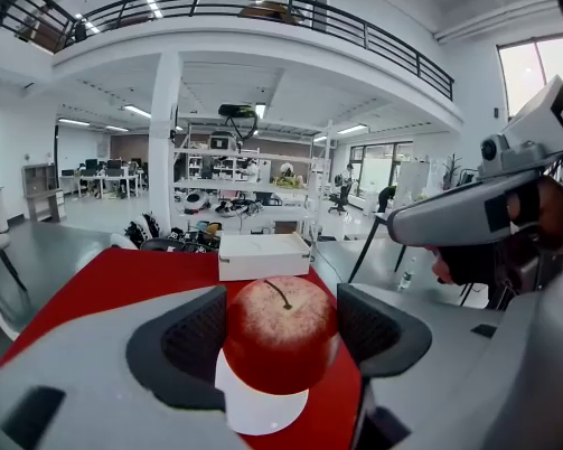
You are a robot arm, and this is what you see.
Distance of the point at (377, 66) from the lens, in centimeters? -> 155.9 cm
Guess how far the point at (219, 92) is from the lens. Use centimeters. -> 293.6 cm
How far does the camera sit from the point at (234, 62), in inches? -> 60.0 in
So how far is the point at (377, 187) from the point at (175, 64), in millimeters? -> 6118 mm
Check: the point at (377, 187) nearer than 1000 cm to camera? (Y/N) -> Y
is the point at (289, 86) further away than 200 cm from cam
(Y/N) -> Y
